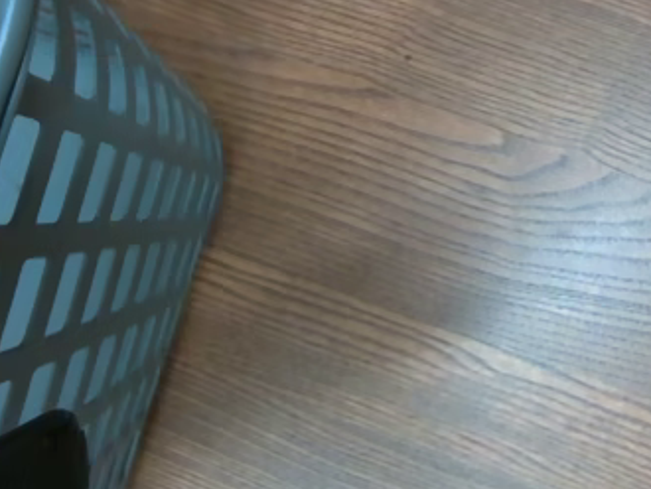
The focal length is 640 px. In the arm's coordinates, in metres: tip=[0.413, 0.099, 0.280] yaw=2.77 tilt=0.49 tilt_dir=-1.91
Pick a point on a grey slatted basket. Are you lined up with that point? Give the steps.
Grey slatted basket: pixel (14, 253)
Going straight down, the gripper lands at: (421, 297)
Gap right in the picture ≈ -0.108 m
Gap up in the picture ≈ 0.028 m
Picture right, in the arm's axes = (cos(yaw), sin(yaw)) = (cos(2.77), sin(2.77)) = (-0.932, 0.363)
Picture up, in the arm's axes = (-sin(yaw), cos(yaw)) = (-0.363, -0.932)
Move = gap right × picture right + gap up × picture up = -0.108 × (-0.932, 0.363) + 0.028 × (-0.363, -0.932) = (0.090, -0.065) m
New position = tip + move = (0.413, 0.099) + (0.090, -0.065) = (0.503, 0.034) m
Length of the move = √(0.090² + (-0.065)²) = 0.111 m
Lined up (within 0.02 m)? 0.111 ≥ 0.02, so no
